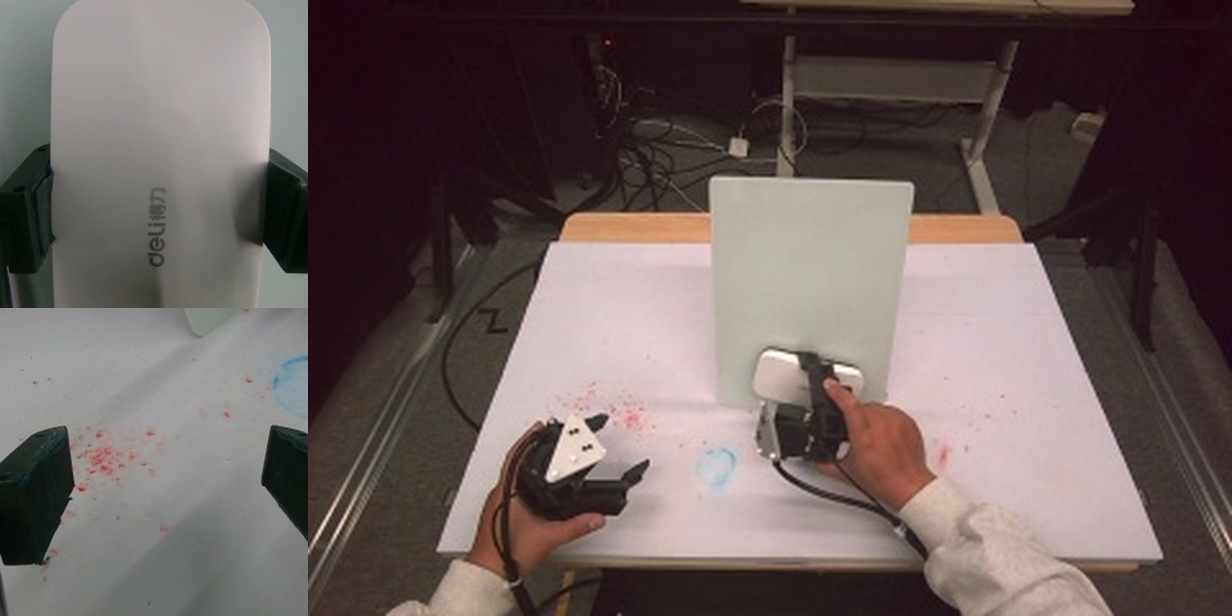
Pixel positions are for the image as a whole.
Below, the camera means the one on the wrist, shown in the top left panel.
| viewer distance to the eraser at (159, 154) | 8.0 centimeters |
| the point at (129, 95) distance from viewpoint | 7.8 centimeters |
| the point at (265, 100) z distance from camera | 8.3 centimeters |
